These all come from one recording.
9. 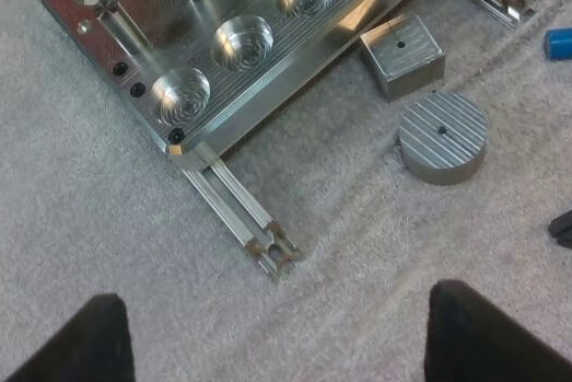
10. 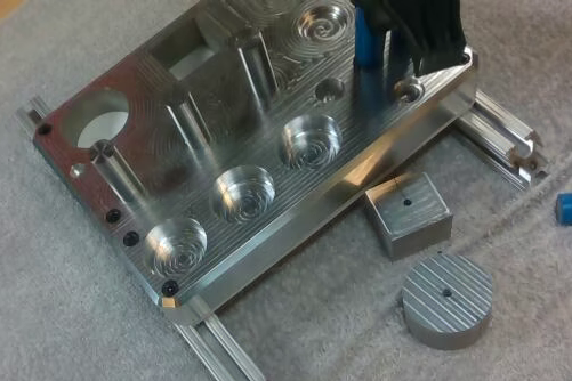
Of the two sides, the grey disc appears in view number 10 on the right.
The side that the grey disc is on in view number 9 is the right.
